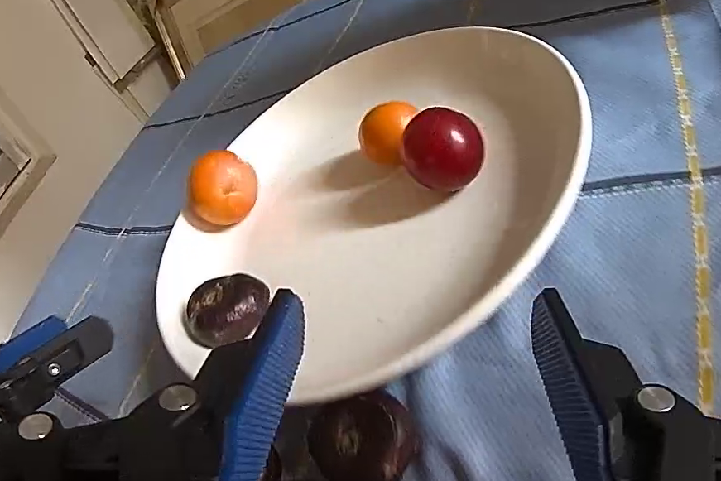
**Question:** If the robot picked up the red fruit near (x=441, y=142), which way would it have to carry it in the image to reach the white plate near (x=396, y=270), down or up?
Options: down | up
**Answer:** down

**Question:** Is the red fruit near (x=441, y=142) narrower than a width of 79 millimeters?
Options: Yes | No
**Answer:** Yes

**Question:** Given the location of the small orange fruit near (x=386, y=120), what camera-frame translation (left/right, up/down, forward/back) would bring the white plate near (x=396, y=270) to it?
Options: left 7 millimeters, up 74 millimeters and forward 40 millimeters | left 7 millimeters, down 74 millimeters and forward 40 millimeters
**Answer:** left 7 millimeters, up 74 millimeters and forward 40 millimeters

